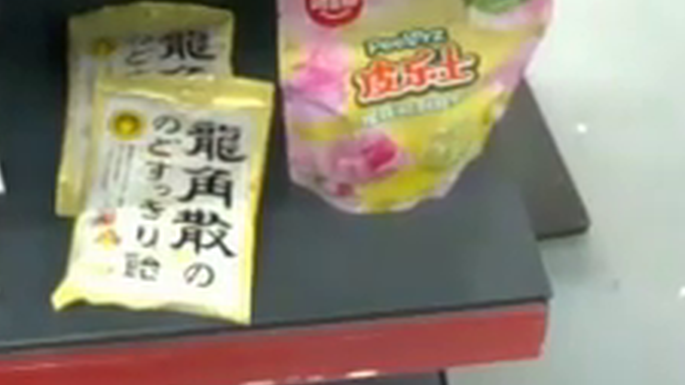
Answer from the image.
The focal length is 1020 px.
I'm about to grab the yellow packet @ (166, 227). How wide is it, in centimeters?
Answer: 11.9 centimeters
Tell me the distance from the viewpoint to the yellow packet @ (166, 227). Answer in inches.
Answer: 27.5 inches
